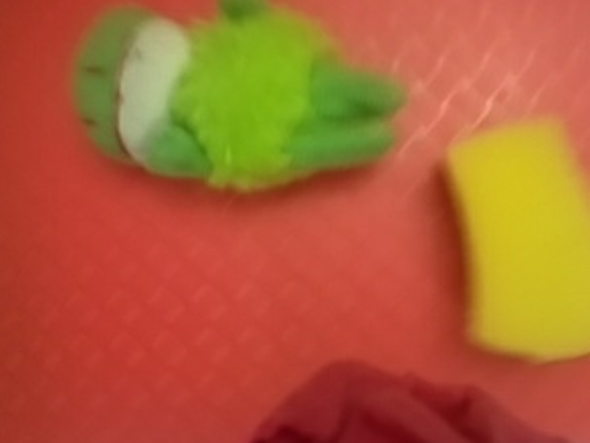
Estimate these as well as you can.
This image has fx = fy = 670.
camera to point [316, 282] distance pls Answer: 17.8 centimeters
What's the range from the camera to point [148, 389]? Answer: 18.4 centimeters
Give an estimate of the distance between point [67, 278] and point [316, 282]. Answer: 6.6 centimeters
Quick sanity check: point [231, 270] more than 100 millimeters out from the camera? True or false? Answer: true
